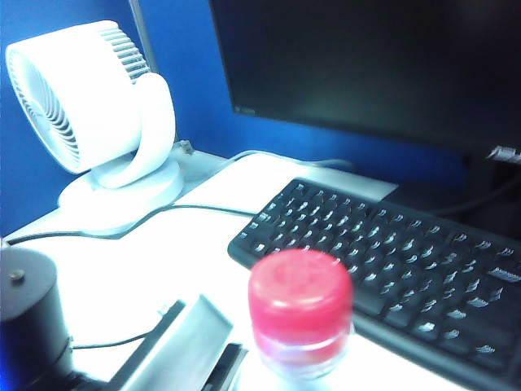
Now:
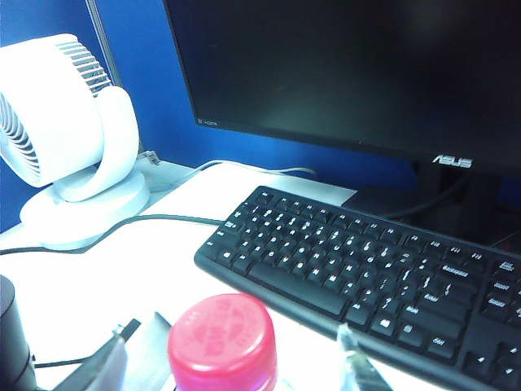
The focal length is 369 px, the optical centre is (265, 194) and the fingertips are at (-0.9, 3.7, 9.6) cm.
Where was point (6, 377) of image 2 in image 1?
[46, 357]
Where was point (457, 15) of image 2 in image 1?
out of view
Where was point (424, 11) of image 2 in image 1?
out of view
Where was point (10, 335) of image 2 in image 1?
[50, 316]
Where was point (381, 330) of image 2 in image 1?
[424, 333]
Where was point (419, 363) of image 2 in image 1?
[464, 371]
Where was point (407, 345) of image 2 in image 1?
[451, 351]
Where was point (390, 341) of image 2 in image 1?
[433, 345]
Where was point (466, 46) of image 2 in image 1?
out of view
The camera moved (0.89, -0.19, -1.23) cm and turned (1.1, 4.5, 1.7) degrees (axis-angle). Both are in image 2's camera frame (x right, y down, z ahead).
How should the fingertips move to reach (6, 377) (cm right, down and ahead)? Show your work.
Match in image 1: (46, 357)
Lens distortion: small, but the shift is too small to rely on once the turn is undone
Depth ≈ 18.2 cm
Right of the camera = (x - centre x) · depth / focal length = (6 - 265) · 18.2 / 369 = -12.8 cm
Down from the camera = (y - centre y) · depth / focal length = (377 - 194) · 18.2 / 369 = 9.0 cm
Offset = (right, down, depth) - fingertips = (-12.8, 9.0, 18.2) - (-0.9, 3.7, 9.6) = (-11.9, 5.3, 8.6) cm
If I closed now, would that point be between the fingertips? no
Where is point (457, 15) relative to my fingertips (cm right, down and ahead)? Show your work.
Match in image 1: out of view, so can't triangulate
Depth ≈ 25.6 cm
Right of the camera = (x - centre x) · depth / focal length = (457 - 265) · 25.6 / 369 = 13.3 cm
Down from the camera = (y - centre y) · depth / focal length = (15 - 194) · 25.6 / 369 = -12.4 cm
Offset = (right, down, depth) - fingertips = (13.3, -12.4, 25.6) - (-0.9, 3.7, 9.6) = (14.2, -16.1, 16.0) cm
If I closed now, would that point be between the fingertips? no
